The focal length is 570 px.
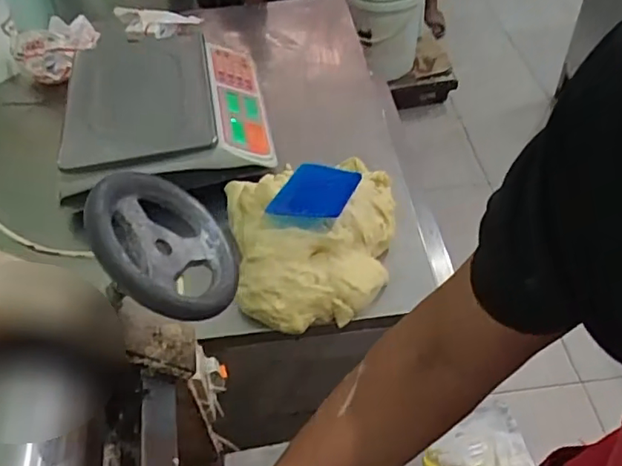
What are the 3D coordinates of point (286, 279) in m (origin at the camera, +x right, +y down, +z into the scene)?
(-0.030, 0.058, 0.722)

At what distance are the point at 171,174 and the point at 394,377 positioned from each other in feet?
1.755

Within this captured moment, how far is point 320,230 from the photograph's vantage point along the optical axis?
2.437ft

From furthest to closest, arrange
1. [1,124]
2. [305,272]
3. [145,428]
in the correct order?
[1,124] → [305,272] → [145,428]

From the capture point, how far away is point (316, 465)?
0.488 meters

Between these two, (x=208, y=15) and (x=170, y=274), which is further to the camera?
(x=208, y=15)

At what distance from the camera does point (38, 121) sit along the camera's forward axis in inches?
43.19

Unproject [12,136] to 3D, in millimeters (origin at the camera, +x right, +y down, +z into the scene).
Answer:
(-554, -179, 1068)

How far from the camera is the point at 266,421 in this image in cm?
93.0

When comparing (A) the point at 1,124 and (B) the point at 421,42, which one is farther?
(B) the point at 421,42

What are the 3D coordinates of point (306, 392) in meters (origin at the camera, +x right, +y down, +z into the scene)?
(-0.006, 0.244, 0.881)

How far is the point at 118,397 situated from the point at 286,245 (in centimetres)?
28.4

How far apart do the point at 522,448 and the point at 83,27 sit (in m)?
1.056

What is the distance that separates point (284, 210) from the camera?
28.99 inches

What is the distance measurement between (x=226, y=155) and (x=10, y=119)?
0.492 metres

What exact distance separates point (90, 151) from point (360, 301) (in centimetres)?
45.4

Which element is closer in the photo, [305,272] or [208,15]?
[305,272]

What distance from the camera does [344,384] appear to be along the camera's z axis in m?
0.512

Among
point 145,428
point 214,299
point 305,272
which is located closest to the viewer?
point 214,299

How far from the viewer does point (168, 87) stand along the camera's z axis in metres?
1.102

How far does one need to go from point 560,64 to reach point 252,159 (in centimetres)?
202.5

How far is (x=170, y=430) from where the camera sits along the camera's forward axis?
465 mm

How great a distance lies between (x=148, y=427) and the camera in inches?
17.98
